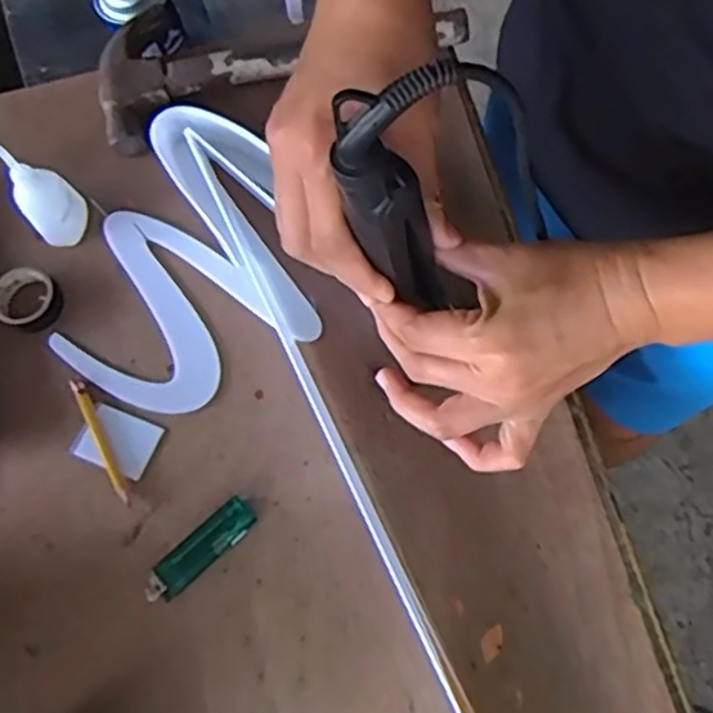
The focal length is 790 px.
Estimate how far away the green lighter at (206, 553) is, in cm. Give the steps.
Edge pixels: (146, 598), (251, 505)
Real size parallel to the image plane: about 9.1 cm
Size in the image = sqrt((251 - 146)^2 + (598 - 505)^2) = 140 px
Distance = focal length * real size / size in the image = 790 * 9.1 / 140 = 51.4 cm
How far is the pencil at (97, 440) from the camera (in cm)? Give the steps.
Edge pixels: (74, 379), (128, 505)
Real size parallel to the image plane: about 9.3 cm
Size in the image = sqrt((128 - 74)^2 + (505 - 379)^2) = 137 px
Distance = focal length * real size / size in the image = 790 * 9.3 / 137 = 53.6 cm
